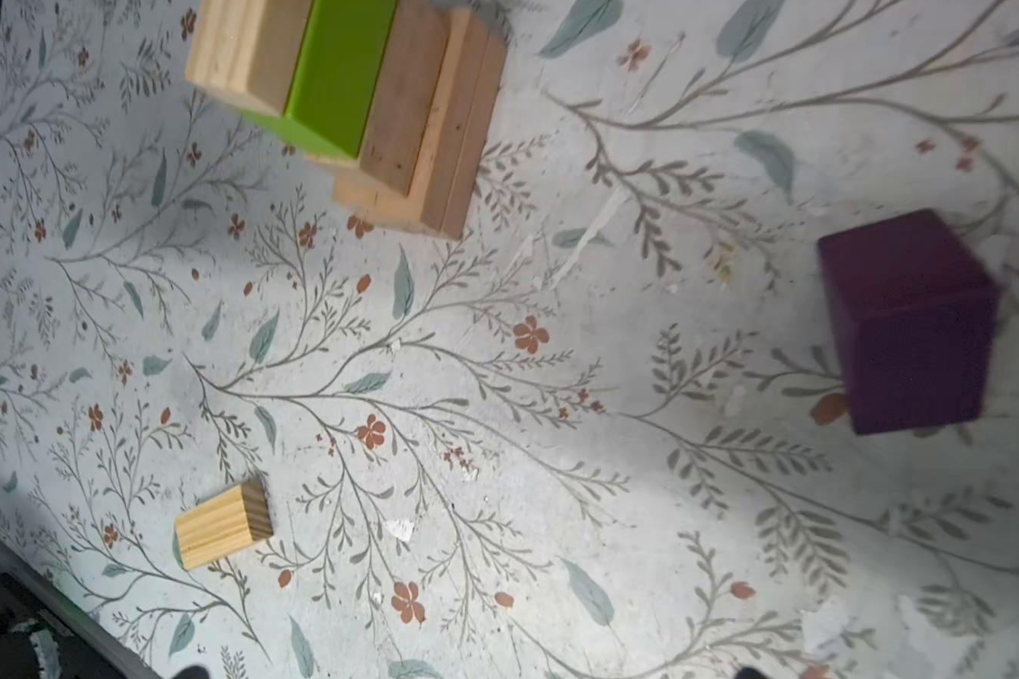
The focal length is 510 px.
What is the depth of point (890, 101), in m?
0.15
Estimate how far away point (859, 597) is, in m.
0.15
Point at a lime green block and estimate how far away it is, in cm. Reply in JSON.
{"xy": [352, 11], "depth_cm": 15.4}
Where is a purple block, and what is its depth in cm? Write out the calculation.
Pixel: (911, 291)
Opposite edges: (898, 216), (937, 426)
Apparent size = sqrt((937 - 898)^2 + (426 - 216)^2) = 214 px
Actual size: about 5.7 cm
Distance = focal length * actual size / apparent size = 510 * 5.7 / 214 = 13.6 cm
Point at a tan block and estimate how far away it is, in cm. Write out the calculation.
Pixel: (220, 526)
Opposite edges: (211, 499), (234, 551)
Apparent size = sqrt((234 - 211)^2 + (551 - 499)^2) = 57 px
Actual size: about 2.9 cm
Distance = focal length * actual size / apparent size = 510 * 2.9 / 57 = 25.9 cm
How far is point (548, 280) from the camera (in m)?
0.20
